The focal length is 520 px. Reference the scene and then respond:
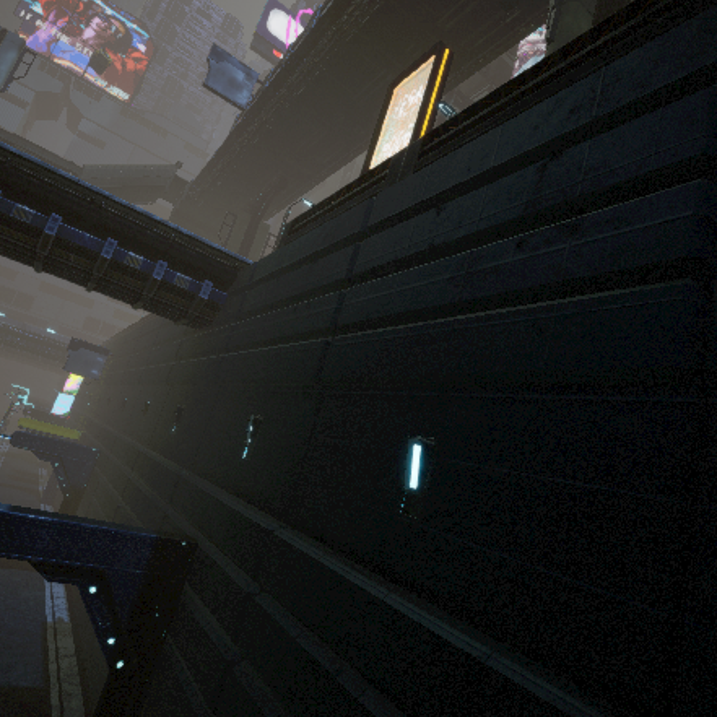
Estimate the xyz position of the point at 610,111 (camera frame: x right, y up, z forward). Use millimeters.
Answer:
(2597, 2539, 5151)

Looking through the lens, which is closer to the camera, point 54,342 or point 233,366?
point 233,366

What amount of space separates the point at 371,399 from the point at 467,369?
2156 millimetres

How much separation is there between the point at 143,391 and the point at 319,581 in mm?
19165

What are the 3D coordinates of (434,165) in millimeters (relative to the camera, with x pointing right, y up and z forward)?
(1194, 2983, 7914)

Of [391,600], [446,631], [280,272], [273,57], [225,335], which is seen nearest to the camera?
[446,631]

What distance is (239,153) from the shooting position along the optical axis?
3144 centimetres

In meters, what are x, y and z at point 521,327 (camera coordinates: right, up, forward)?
(1.65, 0.31, 5.16)

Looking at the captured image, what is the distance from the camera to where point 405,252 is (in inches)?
303

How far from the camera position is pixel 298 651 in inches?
253

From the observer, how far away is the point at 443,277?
665 centimetres

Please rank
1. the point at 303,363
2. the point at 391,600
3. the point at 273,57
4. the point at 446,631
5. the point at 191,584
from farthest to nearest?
the point at 273,57 > the point at 191,584 > the point at 303,363 > the point at 391,600 > the point at 446,631

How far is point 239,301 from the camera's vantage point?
48.0 feet

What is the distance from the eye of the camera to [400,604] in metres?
5.30

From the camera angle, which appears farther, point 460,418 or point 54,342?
point 54,342

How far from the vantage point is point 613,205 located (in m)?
4.79

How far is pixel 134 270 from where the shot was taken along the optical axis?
15099 mm

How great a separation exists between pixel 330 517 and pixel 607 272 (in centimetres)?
482

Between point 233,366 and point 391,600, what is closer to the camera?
point 391,600

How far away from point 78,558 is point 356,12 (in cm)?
2008

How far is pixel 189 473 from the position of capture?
13543 mm

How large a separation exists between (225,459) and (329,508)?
4.96 metres

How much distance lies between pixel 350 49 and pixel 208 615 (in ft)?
68.5
